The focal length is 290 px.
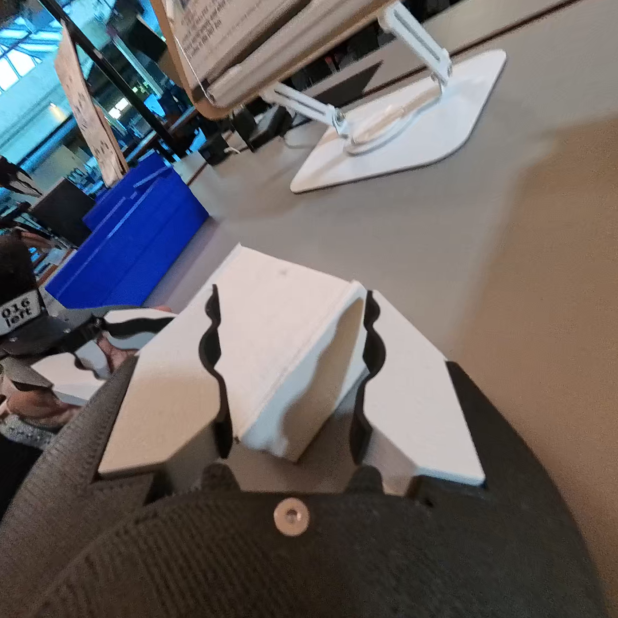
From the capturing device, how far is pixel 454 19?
17.13 inches

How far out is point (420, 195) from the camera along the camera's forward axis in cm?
26.1

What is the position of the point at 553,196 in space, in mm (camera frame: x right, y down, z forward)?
(151, -69, 192)

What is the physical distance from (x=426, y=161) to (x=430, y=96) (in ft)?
0.36

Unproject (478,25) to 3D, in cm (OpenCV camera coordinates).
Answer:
(20.8, -34.9, 38.3)

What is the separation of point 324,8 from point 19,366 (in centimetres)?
34.2

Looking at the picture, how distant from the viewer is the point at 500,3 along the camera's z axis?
384mm

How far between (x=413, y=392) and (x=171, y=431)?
0.06m

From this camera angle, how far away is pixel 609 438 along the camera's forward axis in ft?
0.39

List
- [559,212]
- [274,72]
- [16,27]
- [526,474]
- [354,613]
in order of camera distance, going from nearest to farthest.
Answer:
[354,613]
[526,474]
[559,212]
[274,72]
[16,27]

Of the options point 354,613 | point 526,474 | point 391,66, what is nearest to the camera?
point 354,613

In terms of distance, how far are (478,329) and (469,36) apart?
1.371 feet

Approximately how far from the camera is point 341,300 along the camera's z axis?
161 mm

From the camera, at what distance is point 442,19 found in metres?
0.46

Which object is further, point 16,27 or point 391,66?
point 16,27

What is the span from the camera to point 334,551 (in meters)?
0.04

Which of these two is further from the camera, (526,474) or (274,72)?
(274,72)

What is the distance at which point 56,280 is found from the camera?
54.2 cm

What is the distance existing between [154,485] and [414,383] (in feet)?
0.22

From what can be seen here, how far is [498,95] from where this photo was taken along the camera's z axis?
11.09 inches

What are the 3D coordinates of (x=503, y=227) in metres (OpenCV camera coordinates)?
(0.125, -0.052, 0.198)

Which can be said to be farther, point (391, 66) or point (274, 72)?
point (391, 66)

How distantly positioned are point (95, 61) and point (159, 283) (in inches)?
58.63
